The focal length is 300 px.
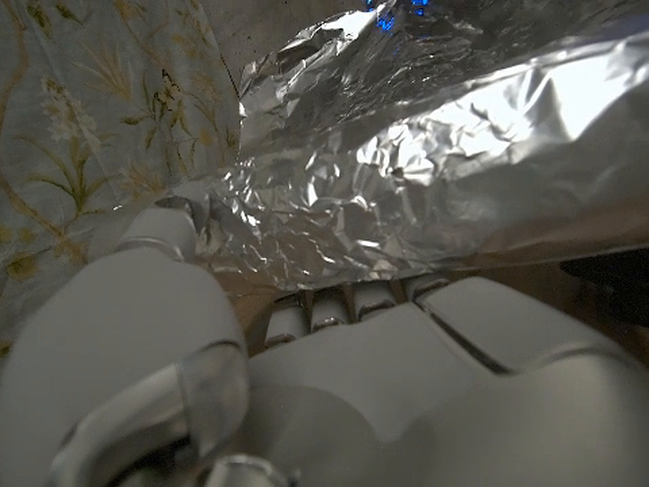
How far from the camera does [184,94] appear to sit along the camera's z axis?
2.051 feet

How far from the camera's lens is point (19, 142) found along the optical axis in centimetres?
34.0

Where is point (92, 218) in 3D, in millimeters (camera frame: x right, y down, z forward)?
(-347, -35, 410)

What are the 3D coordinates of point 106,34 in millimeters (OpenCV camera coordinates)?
(-374, -328, 479)

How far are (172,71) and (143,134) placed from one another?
0.177 m

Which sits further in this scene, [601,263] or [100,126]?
[100,126]

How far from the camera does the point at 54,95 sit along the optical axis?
0.386m

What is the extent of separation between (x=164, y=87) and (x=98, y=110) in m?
0.169

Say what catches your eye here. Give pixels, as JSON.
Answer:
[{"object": "crinkled foil", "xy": [442, 149]}]

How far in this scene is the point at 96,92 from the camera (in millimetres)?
445

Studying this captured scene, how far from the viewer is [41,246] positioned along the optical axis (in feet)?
1.144

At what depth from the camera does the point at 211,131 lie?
68.0 centimetres

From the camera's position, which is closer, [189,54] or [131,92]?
[131,92]

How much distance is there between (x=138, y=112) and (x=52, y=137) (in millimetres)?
164

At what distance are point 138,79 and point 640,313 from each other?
70.0 cm

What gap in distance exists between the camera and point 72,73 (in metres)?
0.414

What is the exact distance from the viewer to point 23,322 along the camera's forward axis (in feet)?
1.070

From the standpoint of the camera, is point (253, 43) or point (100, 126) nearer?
point (100, 126)
